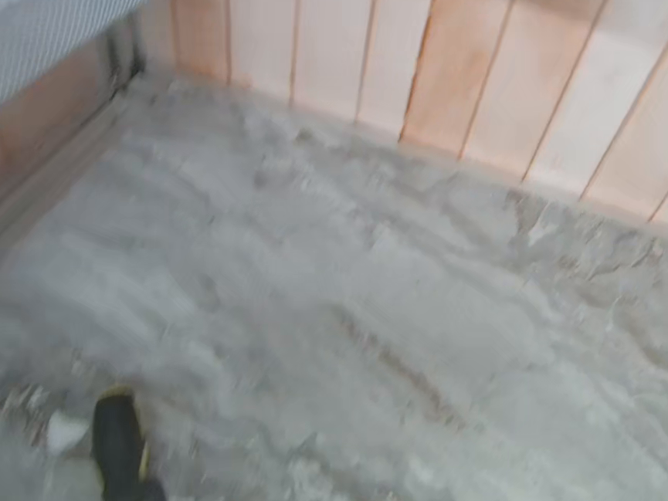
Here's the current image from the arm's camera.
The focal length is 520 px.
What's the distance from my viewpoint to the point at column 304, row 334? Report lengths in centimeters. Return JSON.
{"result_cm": 37.4}
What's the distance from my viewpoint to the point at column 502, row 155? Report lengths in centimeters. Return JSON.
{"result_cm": 51.7}
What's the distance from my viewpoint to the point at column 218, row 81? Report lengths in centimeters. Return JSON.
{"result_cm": 57.2}
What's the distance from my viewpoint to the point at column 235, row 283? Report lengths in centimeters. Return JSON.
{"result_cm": 39.6}
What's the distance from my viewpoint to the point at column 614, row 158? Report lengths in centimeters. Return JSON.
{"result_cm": 47.7}
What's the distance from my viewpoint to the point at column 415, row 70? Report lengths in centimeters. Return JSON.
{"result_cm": 48.6}
